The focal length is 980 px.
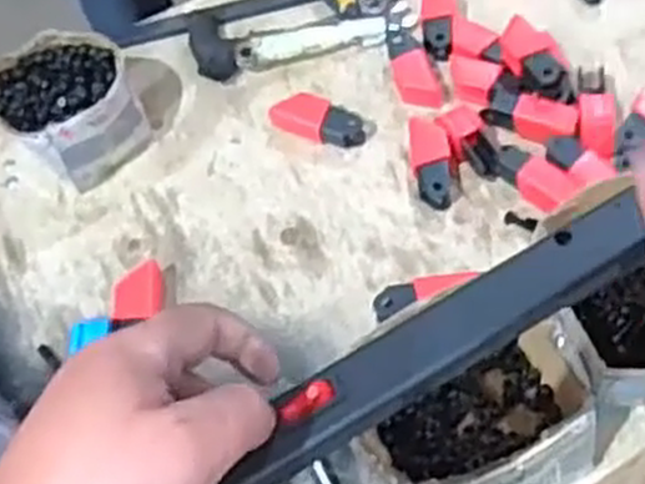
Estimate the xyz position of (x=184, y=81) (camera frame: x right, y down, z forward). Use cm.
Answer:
(-13.4, -15.7, 97.0)

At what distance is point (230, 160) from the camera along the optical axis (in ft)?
3.007

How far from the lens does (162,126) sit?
95.0cm

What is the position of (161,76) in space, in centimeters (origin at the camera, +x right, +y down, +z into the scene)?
(-15.6, -16.3, 97.6)

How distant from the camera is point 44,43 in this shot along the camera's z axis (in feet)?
3.087

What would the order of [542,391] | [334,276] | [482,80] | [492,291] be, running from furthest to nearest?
[482,80], [334,276], [542,391], [492,291]

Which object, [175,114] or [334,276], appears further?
[175,114]

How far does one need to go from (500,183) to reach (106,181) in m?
0.360

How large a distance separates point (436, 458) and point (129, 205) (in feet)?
1.203

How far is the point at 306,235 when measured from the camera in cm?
85.6

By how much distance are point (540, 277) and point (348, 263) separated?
402 millimetres

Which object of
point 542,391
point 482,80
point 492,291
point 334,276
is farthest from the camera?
point 482,80

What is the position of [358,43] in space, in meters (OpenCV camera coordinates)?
(0.035, -0.197, 0.961)

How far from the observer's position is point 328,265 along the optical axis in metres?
0.835

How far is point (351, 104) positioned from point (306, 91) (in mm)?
46

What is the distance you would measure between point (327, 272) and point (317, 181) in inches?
3.89

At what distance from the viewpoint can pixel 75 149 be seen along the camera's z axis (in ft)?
2.868

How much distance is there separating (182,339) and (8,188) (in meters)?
0.574

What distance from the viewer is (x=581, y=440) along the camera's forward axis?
2.182 feet

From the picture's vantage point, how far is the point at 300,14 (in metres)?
0.982

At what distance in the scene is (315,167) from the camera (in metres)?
0.899

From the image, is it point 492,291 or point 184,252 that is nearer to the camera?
point 492,291
